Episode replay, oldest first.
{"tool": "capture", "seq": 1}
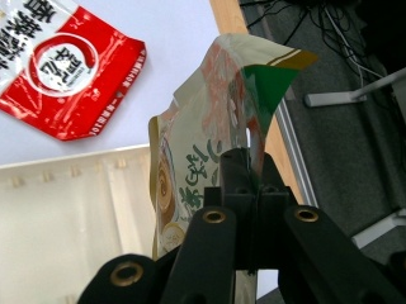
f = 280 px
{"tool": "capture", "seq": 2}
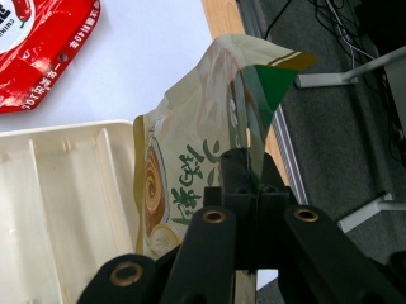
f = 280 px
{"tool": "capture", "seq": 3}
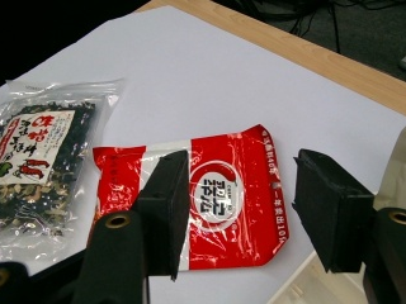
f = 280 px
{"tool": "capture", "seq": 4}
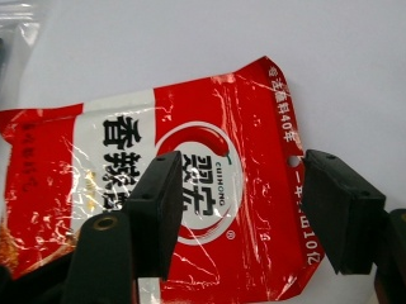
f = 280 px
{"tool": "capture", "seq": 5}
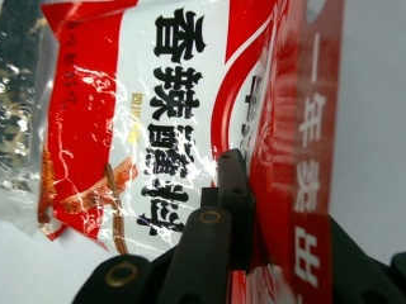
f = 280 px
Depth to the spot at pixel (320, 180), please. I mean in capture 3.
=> 8 centimetres
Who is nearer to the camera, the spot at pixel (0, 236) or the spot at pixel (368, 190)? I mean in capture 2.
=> the spot at pixel (0, 236)
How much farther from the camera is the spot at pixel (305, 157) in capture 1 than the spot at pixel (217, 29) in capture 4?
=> 114 centimetres
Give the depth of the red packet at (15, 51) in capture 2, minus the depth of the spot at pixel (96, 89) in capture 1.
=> -8 centimetres
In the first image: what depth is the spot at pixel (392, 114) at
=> 178 centimetres
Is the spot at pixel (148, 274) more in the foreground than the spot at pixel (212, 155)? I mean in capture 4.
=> yes
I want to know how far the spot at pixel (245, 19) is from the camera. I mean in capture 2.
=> 131 centimetres
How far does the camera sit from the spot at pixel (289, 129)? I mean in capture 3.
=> 34 centimetres
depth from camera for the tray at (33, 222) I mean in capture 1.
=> 28 centimetres
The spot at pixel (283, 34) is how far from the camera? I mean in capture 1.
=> 150 centimetres
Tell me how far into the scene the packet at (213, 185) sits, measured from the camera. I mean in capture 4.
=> 18 centimetres
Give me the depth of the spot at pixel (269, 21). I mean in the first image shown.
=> 147 centimetres
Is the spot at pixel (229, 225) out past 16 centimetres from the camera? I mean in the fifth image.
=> no
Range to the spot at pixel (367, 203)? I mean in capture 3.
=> 7 centimetres
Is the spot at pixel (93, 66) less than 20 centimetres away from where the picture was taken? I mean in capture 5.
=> yes
